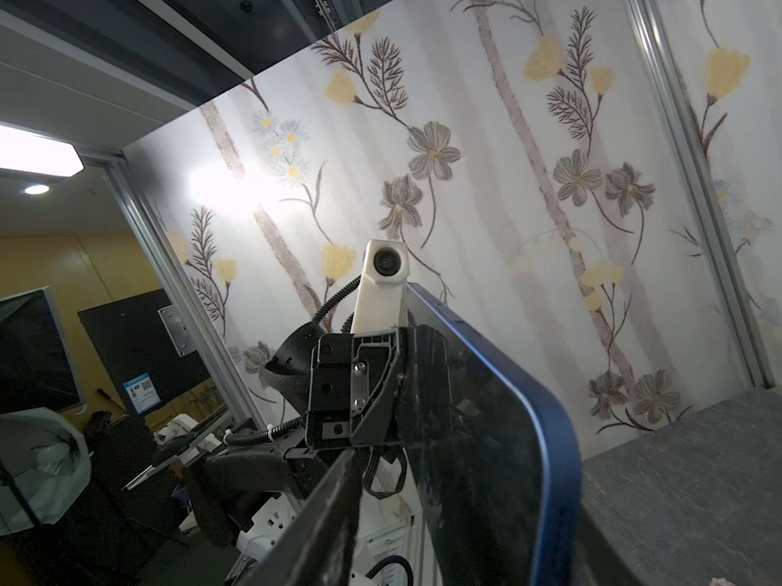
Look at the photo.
To point right at the blue-edged phone, I need to shift 1cm to the right and 2cm up.
